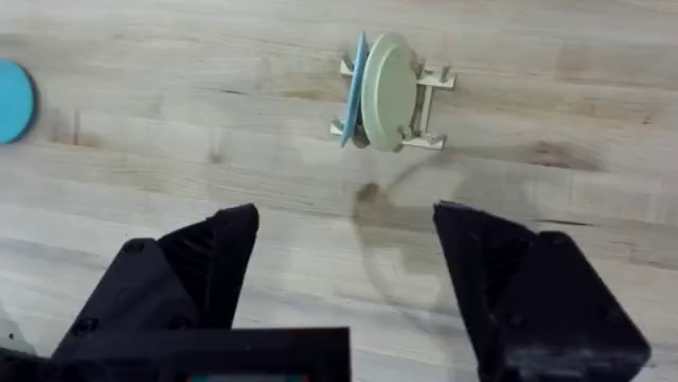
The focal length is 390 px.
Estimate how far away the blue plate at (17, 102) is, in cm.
51.8
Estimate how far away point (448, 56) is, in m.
0.433
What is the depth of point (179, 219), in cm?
48.7
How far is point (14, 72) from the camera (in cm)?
51.5
